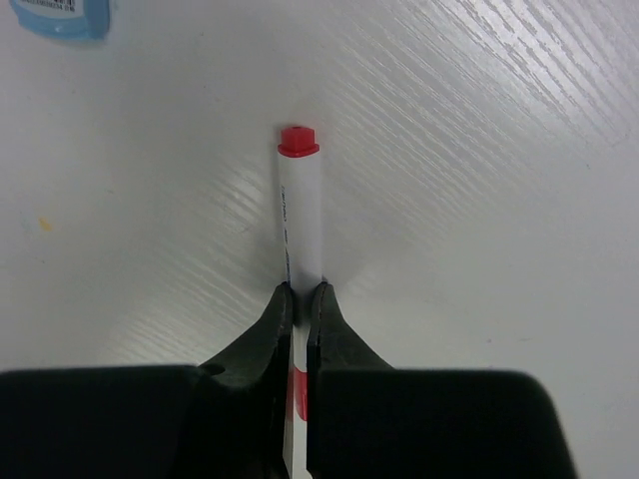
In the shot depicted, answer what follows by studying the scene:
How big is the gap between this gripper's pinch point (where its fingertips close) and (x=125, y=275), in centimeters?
7.1

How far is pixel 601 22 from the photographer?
0.107 meters

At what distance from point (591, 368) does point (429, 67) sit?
0.144 metres

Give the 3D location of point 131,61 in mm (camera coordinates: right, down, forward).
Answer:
(-56, -54, 116)

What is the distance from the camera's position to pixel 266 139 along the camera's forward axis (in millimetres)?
125

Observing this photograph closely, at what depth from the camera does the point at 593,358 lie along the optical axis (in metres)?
0.163

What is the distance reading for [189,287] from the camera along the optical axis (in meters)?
0.153

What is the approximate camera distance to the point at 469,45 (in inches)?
4.37

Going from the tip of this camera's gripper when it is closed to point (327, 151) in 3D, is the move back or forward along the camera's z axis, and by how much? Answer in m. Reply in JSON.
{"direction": "back", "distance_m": 0.023}

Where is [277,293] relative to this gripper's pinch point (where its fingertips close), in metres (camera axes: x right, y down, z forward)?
(-0.009, -0.002, -0.020)

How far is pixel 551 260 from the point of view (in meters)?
0.142

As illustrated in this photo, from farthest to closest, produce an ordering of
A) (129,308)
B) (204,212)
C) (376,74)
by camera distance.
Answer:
(129,308), (204,212), (376,74)

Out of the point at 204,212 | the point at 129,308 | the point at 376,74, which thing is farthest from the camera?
the point at 129,308

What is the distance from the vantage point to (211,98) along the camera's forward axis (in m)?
0.120

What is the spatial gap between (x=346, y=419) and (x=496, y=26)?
11.7cm

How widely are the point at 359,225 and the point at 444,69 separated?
0.055 metres

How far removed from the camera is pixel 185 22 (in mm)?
111

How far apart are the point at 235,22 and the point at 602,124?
0.114 metres

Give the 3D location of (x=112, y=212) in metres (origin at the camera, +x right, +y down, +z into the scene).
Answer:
(-0.074, -0.011, 0.139)

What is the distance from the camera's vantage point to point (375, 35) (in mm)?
111

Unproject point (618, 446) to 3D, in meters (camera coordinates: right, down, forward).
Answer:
(0.143, 0.098, 0.188)

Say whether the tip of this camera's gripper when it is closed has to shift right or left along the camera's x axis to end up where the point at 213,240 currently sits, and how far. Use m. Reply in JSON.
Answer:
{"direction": "left", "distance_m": 0.034}

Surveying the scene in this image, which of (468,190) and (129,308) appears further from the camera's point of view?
(129,308)

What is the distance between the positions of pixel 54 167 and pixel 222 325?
8.3 centimetres

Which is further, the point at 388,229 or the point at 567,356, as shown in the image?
the point at 567,356

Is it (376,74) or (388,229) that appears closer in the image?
(376,74)

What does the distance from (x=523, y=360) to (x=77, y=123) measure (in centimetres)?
19.0
